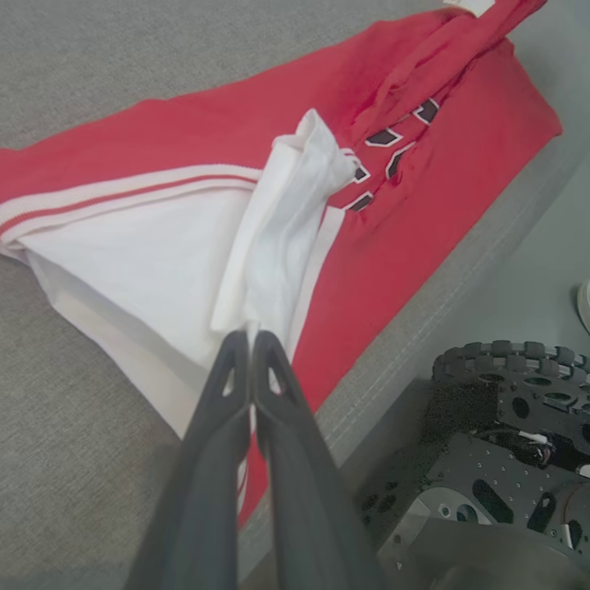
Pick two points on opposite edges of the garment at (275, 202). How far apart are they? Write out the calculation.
True size ~ 18.2 cm
Opposite edges: (238, 82), (332, 387)
Size in the image = sqrt((332 - 238)**2 + (387 - 82)**2) = 319 px
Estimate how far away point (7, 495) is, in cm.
14.9
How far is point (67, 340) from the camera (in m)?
0.17
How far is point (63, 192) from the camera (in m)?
0.16
